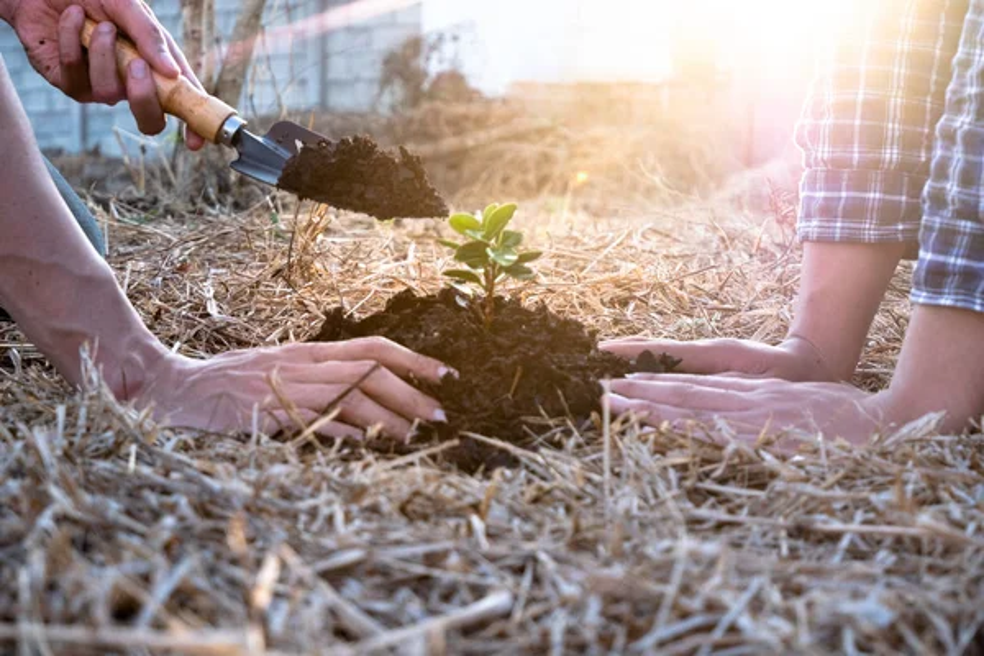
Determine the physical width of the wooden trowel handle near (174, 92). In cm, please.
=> 2.6cm
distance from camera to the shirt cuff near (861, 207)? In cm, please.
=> 90.0cm
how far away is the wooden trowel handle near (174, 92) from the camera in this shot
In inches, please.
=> 36.1in
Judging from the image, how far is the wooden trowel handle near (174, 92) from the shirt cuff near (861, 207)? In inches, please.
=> 17.8in
